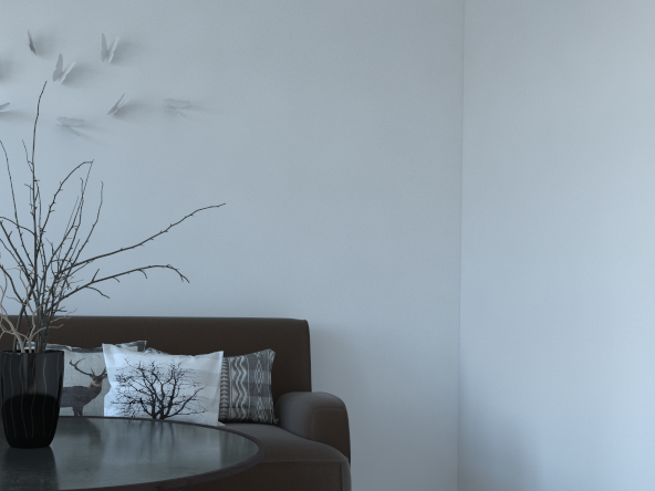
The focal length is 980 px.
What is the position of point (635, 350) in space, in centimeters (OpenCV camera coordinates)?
(99, 34, 316)

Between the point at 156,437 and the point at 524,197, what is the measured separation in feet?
5.89

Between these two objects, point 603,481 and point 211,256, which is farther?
point 211,256

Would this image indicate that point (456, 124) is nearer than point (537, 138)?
No

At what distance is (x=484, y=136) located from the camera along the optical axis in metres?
4.32

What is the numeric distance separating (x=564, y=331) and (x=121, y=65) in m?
2.12

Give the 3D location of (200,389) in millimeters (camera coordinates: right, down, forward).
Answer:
(-468, 533, 3609)

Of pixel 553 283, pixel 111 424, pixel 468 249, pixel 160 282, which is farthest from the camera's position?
pixel 468 249

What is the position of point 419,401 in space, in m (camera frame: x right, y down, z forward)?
(0.42, 0.71, 4.45)

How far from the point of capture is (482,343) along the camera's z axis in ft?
14.0

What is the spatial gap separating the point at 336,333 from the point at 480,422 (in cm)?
74

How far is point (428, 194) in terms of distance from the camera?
4.50 meters

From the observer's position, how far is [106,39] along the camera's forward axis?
4132mm

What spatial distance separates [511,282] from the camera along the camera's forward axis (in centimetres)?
402

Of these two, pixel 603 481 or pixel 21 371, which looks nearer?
pixel 21 371

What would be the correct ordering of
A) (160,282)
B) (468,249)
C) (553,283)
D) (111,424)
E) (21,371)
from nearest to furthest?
(21,371) → (111,424) → (553,283) → (160,282) → (468,249)

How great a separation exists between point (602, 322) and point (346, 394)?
1.37 m

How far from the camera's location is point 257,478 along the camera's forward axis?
324 cm

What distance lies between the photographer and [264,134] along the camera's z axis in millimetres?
4300

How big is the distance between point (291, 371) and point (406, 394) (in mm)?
675

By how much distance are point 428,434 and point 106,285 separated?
62.5 inches

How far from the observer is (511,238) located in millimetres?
4032

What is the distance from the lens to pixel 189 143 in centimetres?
421
